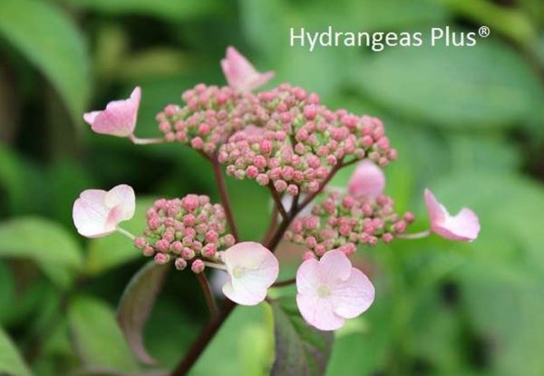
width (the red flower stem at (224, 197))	0.002 metres
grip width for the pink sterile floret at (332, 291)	0.024 metres
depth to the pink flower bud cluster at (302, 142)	0.455 metres
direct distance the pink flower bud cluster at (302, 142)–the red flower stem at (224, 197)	0.032 metres
